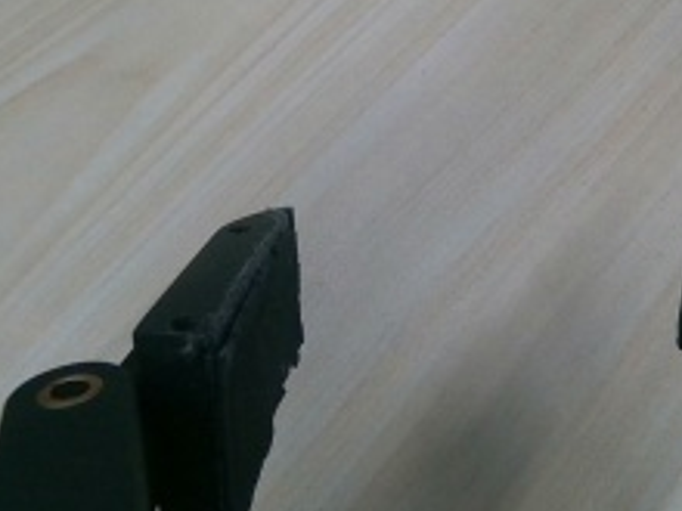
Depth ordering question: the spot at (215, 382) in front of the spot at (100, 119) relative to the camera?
yes
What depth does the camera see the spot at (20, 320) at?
approx. 16.1 cm
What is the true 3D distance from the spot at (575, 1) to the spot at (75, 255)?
approx. 14.3 cm
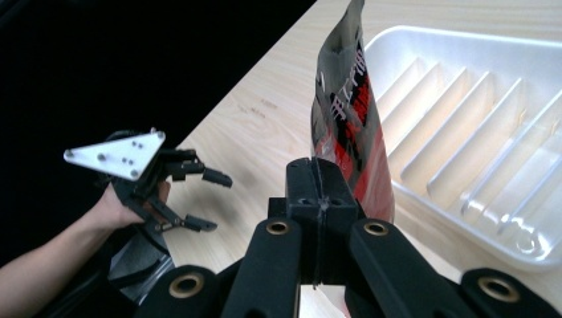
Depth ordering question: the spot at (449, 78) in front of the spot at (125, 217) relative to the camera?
yes
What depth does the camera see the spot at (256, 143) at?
approx. 47.8 cm
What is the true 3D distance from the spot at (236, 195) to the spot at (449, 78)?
approx. 31.2 cm
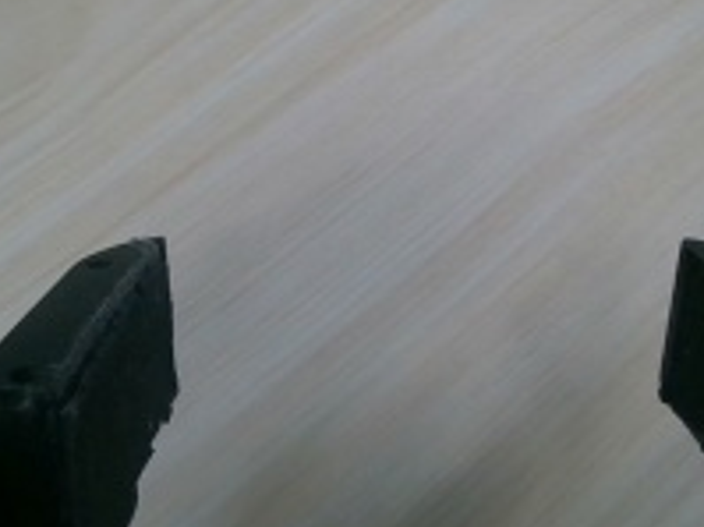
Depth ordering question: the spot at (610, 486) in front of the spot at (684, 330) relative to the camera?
no
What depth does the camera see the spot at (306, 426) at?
approx. 13.6 cm
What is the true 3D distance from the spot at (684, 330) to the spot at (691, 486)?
approx. 4.7 cm
